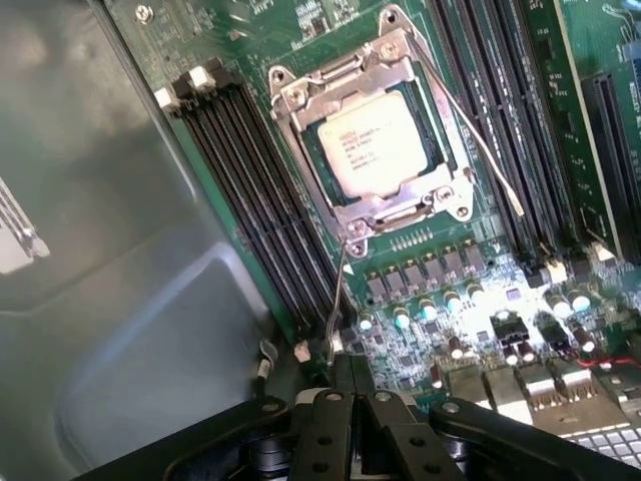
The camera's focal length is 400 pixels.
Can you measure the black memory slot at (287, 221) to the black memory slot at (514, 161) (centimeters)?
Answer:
11.3
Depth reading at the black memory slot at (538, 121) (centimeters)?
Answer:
17.3
